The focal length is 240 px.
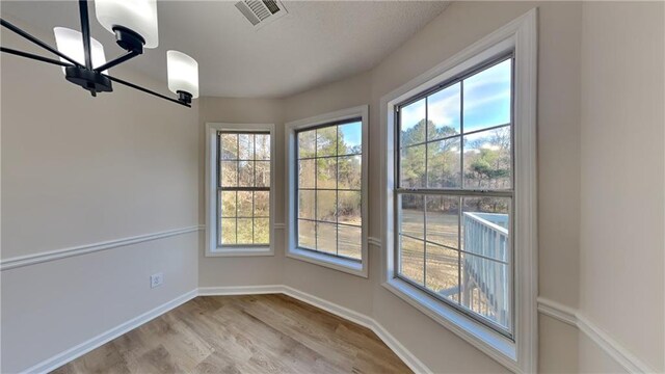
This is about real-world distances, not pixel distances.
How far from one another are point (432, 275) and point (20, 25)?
311cm

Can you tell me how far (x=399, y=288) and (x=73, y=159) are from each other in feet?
8.46

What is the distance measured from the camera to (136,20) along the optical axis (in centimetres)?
74

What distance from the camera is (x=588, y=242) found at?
84 cm

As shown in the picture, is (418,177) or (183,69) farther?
(418,177)

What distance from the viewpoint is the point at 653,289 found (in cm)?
62

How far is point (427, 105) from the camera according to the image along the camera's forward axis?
65.1 inches

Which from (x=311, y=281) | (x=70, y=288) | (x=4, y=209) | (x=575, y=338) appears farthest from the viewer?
(x=311, y=281)

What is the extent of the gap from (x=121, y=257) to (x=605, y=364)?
298 centimetres

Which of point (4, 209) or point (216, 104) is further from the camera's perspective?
point (216, 104)

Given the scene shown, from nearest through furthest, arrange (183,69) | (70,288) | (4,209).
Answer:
(183,69)
(4,209)
(70,288)

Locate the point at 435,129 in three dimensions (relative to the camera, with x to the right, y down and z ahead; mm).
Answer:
(695, -388, 1583)

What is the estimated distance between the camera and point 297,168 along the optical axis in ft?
9.05

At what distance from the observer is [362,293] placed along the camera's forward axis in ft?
7.13

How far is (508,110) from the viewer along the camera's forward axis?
1179mm

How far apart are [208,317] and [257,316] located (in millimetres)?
460

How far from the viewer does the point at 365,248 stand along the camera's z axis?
7.01ft

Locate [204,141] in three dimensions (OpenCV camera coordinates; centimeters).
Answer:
(-148, -52, 271)

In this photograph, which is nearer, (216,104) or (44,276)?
(44,276)

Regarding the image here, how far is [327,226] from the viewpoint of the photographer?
2.52 m

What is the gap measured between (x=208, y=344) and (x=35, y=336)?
3.43 ft

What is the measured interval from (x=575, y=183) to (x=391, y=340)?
1618mm

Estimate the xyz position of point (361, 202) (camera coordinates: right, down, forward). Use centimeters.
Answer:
(27, 14, 223)
